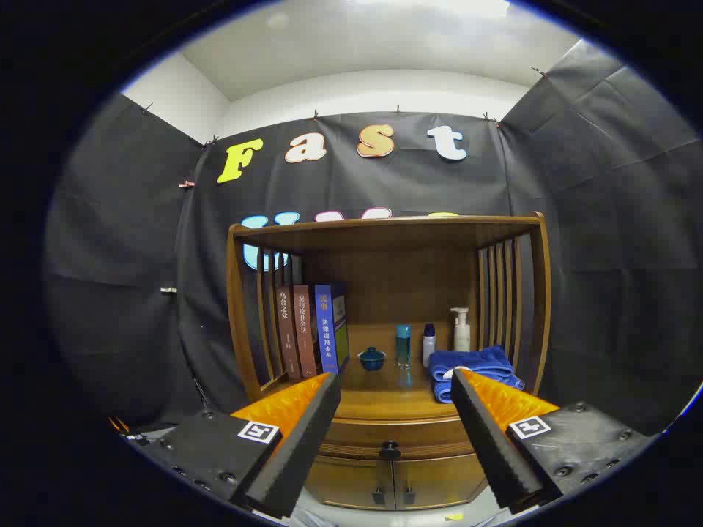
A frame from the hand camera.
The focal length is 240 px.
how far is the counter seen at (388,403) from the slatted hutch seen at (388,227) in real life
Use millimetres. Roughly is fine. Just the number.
377
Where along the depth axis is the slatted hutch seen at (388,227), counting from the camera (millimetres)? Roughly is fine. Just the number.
370
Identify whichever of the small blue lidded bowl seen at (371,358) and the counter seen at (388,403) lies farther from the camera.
small blue lidded bowl
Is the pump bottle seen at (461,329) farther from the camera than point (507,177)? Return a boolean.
false
